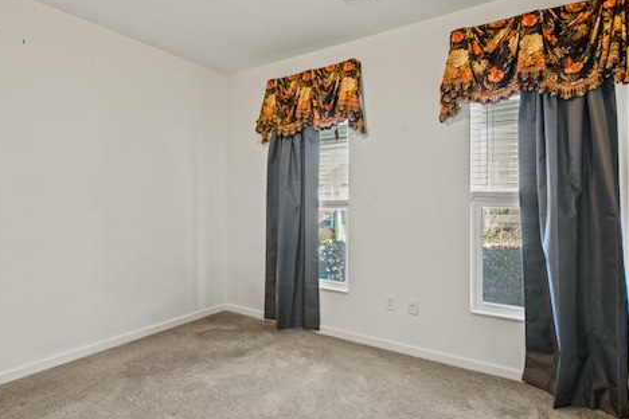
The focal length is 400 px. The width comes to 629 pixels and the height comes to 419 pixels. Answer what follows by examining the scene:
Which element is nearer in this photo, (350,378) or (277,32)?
(350,378)

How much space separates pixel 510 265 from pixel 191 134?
294 centimetres

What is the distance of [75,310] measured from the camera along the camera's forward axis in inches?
113

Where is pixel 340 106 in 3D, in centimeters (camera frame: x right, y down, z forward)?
(21, -84, 329)

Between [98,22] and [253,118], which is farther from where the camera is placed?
[253,118]

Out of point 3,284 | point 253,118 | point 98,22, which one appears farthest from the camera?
point 253,118

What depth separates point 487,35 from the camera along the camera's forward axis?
8.90 feet

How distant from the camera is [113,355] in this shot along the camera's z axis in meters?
2.95

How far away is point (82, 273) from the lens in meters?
2.91

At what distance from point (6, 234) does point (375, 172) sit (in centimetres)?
266

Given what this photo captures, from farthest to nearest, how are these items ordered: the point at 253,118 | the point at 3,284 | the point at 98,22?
the point at 253,118, the point at 98,22, the point at 3,284

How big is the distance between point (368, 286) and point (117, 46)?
9.29 feet

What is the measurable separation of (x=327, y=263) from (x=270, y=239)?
604mm

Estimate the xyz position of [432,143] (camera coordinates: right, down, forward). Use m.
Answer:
(0.86, -0.49, 2.99)

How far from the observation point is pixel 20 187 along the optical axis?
2.54 metres

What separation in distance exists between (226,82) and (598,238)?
3.48m

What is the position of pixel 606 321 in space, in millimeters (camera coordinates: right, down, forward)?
(1613, 623, 2294)

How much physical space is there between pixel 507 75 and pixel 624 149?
2.55 feet

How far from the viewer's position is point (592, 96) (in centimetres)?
234

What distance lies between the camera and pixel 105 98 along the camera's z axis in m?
3.06

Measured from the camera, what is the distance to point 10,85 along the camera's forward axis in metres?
2.50

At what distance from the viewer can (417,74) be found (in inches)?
120
